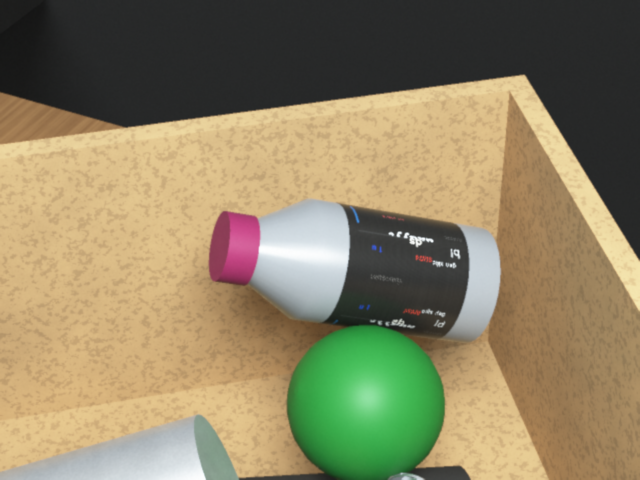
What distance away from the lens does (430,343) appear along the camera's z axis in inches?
27.79

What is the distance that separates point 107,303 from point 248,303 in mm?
73

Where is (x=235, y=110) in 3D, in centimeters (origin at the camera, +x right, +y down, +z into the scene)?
(-14.3, -21.8, 214.3)

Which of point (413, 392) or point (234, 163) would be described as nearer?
point (413, 392)

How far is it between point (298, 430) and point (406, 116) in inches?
6.64

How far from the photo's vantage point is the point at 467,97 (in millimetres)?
605

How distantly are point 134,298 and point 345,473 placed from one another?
17.6cm

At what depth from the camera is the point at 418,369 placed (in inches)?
20.30

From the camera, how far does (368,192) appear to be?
629 millimetres

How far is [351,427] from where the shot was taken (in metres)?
0.503

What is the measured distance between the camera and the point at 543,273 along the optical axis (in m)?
0.597

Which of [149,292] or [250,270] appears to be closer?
[250,270]

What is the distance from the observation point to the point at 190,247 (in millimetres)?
628

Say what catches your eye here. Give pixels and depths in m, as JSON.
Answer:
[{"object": "bottle", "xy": [362, 268], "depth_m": 0.525}]

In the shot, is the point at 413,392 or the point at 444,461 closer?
the point at 413,392

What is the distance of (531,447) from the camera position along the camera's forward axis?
2.145ft

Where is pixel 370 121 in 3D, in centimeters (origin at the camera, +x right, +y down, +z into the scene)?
(2.4, -5.6, 60.2)
